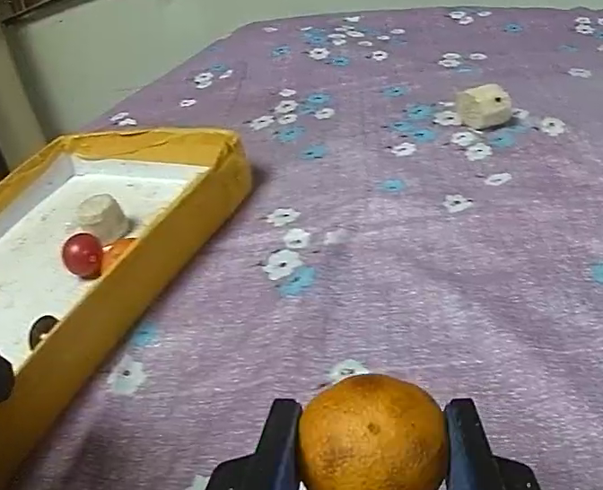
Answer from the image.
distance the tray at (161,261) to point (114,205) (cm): 9
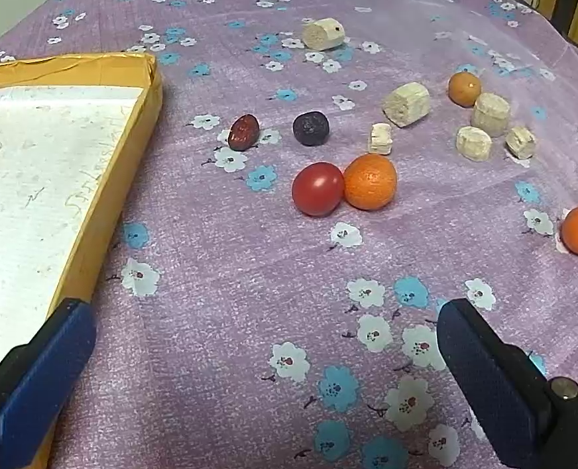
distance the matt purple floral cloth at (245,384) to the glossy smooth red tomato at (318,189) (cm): 11
